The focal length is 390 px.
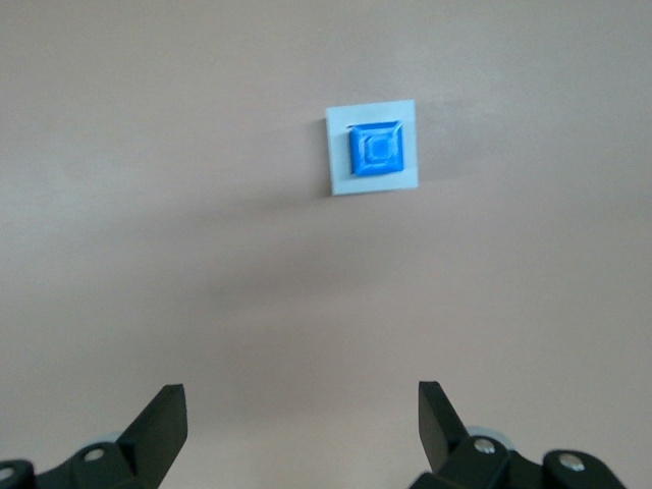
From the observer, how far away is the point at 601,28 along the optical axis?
0.447 m

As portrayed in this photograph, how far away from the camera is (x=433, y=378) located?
0.546m

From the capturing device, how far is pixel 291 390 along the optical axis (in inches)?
21.94

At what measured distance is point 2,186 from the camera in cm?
51.1

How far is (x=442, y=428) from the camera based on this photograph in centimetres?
10.6

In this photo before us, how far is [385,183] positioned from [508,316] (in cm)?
26.4

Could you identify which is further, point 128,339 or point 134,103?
point 128,339

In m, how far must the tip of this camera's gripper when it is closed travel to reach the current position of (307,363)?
0.409

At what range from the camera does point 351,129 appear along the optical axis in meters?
0.405

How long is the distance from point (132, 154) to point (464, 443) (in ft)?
1.698

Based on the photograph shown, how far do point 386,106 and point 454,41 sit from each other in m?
0.141

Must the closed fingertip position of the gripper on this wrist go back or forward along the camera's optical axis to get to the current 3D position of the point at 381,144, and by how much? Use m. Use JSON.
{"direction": "forward", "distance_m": 0.248}

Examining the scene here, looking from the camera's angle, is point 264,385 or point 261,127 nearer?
point 261,127

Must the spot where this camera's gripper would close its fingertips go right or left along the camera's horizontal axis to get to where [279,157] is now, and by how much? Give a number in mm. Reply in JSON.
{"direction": "left", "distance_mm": 54}

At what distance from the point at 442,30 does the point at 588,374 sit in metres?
0.492

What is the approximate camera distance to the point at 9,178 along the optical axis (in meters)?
0.508

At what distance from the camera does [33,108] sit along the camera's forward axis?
19.21 inches

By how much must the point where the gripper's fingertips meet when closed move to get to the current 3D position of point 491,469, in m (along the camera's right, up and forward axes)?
(0.045, 0.004, -0.069)

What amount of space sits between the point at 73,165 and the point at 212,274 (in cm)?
22.5

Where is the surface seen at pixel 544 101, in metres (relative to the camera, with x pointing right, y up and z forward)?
(0.256, 0.173, 0.466)

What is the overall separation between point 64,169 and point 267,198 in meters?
0.266

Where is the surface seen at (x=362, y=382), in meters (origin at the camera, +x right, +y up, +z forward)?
(0.044, -0.193, 0.551)

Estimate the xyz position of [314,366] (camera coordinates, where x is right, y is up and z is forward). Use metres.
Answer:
(-0.023, -0.169, 0.548)

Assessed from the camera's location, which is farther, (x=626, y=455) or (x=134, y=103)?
(x=626, y=455)

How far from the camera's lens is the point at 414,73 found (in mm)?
465
